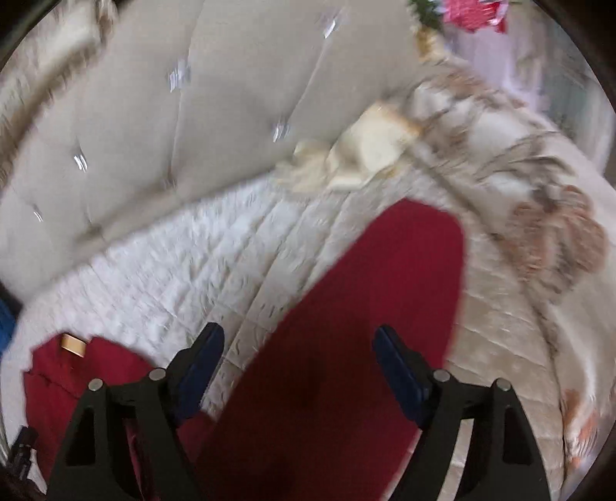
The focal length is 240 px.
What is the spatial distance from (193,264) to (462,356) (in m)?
0.24

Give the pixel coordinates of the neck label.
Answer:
[73,343]

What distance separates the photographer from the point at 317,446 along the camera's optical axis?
0.10m

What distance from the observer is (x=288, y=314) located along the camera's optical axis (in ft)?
0.54

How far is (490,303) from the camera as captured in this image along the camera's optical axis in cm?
14.5

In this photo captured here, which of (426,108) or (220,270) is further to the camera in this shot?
(426,108)

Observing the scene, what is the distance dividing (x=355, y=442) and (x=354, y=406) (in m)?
0.02

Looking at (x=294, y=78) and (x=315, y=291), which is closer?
(x=315, y=291)

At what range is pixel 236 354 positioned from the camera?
156 millimetres

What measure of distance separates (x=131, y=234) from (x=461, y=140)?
455 millimetres

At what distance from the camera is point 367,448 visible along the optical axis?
0.10m

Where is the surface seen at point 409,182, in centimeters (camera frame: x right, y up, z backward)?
(12.8, 9.2, -23.8)

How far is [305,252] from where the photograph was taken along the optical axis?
7.66 inches

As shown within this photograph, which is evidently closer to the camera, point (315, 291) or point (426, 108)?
point (315, 291)

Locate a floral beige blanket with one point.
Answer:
(539,200)

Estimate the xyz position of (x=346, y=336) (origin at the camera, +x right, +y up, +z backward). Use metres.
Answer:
(0.031, -0.046, -0.143)

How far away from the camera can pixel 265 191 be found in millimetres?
261

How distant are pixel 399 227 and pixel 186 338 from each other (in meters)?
0.20

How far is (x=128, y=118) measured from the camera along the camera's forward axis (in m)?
0.17
